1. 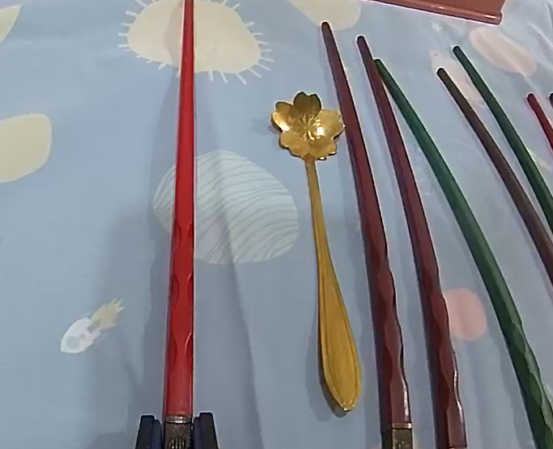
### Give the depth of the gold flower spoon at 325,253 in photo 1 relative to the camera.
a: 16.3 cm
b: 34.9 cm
a

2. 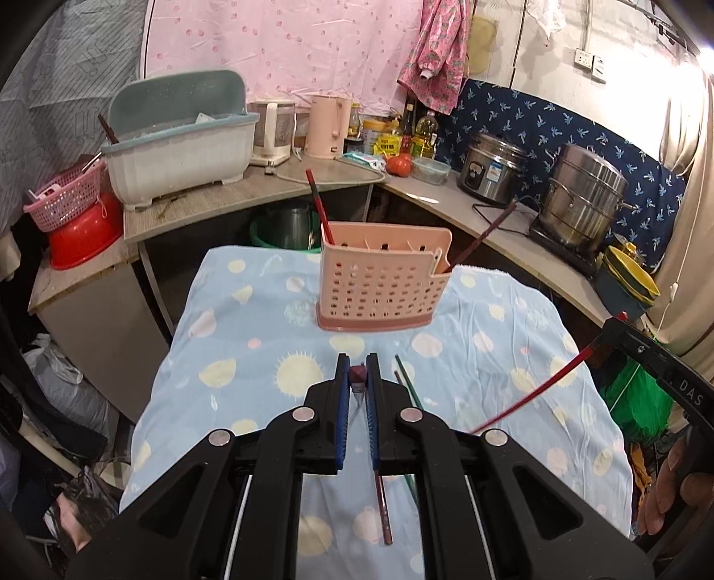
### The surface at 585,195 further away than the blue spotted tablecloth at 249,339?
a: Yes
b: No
a

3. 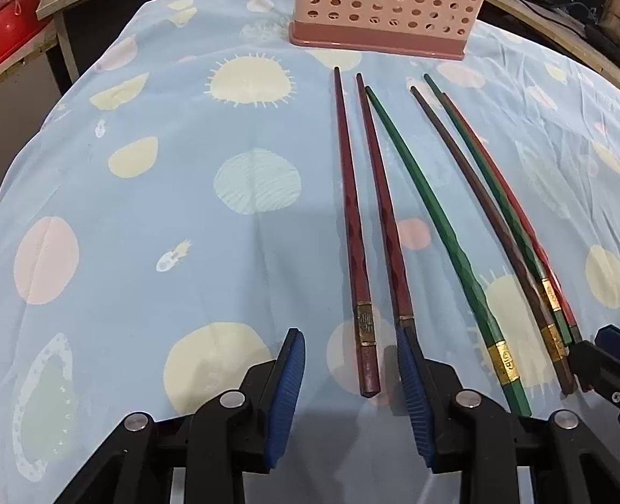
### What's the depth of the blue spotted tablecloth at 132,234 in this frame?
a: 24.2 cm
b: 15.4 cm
b

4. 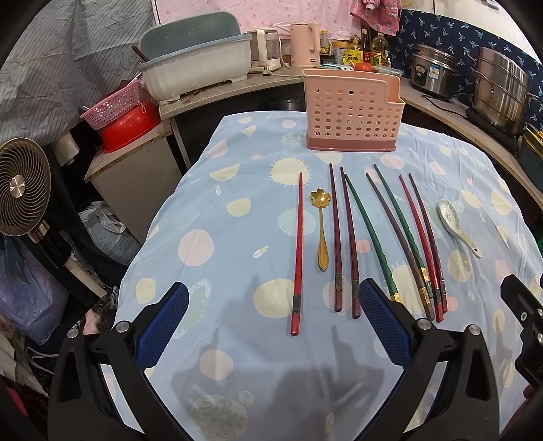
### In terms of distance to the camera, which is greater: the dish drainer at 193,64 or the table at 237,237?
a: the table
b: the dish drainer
b

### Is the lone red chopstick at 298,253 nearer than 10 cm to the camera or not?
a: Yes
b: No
b

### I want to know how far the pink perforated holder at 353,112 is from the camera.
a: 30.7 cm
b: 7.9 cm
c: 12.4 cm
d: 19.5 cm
a

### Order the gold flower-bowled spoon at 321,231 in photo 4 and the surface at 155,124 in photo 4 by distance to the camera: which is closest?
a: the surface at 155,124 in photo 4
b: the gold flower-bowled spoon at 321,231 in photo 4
b

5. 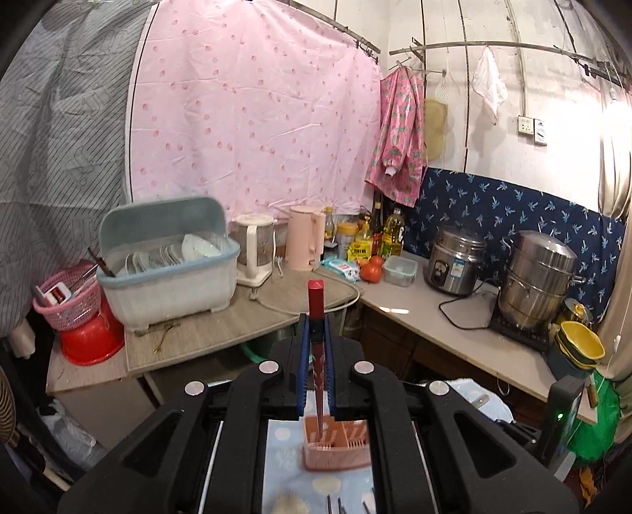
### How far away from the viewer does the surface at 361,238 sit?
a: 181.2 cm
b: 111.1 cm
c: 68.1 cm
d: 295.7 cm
b

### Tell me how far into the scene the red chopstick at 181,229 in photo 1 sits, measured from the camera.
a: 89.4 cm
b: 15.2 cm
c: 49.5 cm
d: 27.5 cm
b

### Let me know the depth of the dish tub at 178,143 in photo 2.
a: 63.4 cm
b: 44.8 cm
b

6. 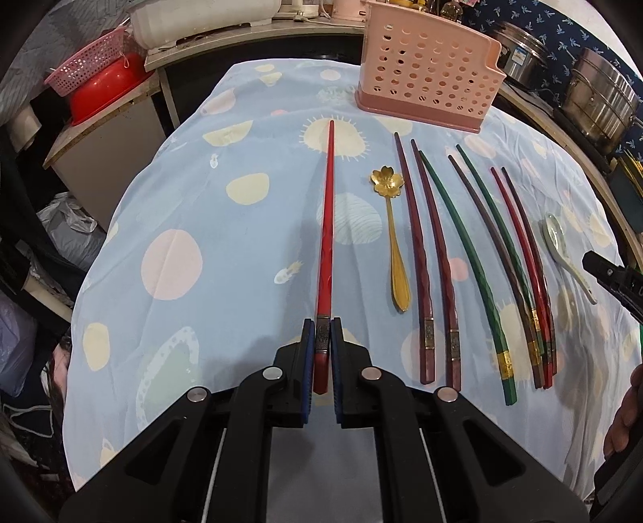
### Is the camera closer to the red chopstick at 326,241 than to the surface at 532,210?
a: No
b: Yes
b

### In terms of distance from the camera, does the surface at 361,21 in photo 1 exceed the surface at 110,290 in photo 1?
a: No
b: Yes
b

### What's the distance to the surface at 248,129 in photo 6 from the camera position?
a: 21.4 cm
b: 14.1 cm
a

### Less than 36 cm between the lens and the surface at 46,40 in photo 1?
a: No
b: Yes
b

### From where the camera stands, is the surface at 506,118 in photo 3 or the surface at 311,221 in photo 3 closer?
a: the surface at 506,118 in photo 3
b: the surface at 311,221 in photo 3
b

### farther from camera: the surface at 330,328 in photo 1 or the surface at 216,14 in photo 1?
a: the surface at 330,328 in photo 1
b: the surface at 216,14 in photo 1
b

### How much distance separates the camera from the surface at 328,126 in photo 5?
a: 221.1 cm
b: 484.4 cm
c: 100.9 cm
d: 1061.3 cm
c

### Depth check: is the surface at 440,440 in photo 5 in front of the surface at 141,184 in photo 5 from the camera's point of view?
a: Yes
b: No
a

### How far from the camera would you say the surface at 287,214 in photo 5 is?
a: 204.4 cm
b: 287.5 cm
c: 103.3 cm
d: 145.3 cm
c

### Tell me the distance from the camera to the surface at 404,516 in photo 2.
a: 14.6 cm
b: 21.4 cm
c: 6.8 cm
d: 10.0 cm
b

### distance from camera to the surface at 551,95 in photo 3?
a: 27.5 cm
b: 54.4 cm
a

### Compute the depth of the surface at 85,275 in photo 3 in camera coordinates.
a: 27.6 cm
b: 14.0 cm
b

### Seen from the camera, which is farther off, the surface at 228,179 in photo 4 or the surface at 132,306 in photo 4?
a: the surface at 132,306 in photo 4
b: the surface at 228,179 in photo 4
b

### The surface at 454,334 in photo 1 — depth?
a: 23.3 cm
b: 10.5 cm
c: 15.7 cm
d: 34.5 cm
c

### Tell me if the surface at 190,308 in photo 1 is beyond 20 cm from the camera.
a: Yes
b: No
b

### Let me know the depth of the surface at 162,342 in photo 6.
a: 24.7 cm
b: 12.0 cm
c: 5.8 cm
b

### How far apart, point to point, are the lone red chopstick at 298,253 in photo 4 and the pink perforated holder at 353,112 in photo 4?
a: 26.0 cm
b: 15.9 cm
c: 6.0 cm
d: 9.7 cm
a

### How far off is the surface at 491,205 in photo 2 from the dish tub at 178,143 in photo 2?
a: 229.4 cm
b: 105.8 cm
b

